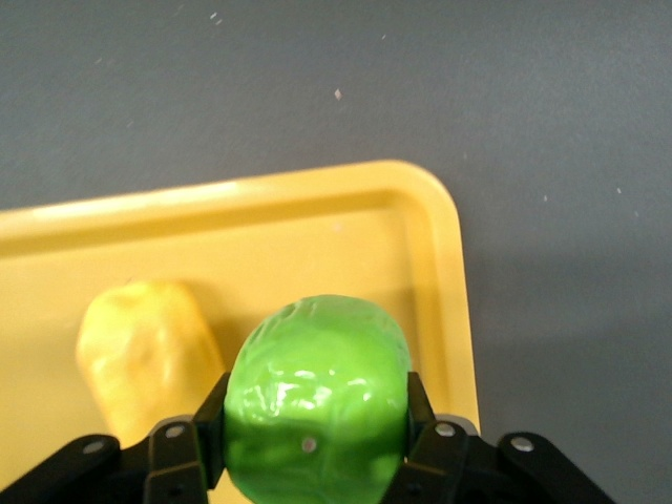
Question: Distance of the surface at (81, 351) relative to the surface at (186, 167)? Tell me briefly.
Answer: Roughly 4.6 inches in a straight line.

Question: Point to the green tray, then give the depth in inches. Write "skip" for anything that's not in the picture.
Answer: skip

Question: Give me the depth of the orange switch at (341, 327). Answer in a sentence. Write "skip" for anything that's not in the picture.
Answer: skip

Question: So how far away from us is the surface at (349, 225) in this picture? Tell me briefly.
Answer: 9.2 inches or so.

